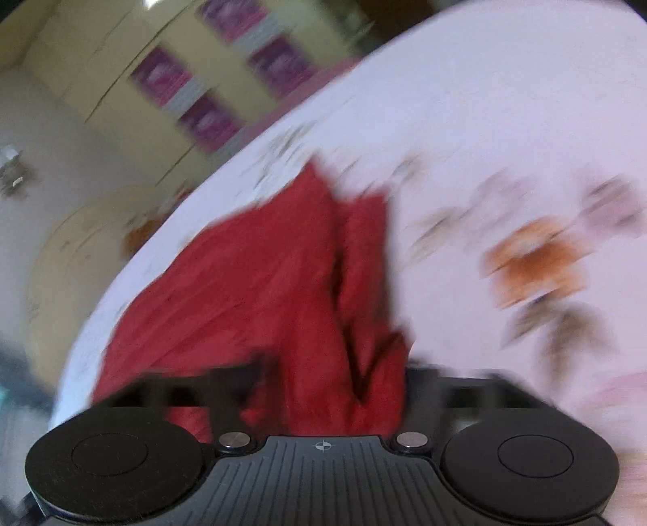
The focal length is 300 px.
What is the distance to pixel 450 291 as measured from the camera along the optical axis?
0.16 metres

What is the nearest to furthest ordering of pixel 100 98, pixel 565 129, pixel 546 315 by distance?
1. pixel 546 315
2. pixel 565 129
3. pixel 100 98

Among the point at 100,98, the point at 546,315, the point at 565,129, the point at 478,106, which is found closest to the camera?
the point at 546,315

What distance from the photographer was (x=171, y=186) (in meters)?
2.45

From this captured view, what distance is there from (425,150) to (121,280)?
2.705 feet

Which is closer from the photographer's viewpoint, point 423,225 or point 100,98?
point 423,225

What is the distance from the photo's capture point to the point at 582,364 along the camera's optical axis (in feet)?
0.32

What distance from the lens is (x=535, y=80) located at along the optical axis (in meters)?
0.20

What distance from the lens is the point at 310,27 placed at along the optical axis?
1.72 m

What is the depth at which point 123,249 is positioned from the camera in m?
1.70

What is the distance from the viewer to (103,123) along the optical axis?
182.4 cm

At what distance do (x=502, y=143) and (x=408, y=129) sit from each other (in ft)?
0.36

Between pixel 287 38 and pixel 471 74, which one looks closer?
pixel 471 74

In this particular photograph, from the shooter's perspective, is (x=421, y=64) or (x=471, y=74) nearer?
(x=471, y=74)

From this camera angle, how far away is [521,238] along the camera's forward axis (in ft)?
0.49

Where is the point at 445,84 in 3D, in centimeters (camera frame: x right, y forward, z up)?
(14.0, 28.6, 23.6)

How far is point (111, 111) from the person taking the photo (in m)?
1.79

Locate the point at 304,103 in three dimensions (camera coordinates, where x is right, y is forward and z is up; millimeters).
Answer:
(-46, 557, 375)

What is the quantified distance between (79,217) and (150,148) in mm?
1038

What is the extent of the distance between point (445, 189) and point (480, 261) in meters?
0.07

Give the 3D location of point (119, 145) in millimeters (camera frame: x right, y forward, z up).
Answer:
(-1812, 2026, 1212)

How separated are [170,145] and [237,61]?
0.92 m

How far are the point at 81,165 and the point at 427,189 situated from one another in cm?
249.1
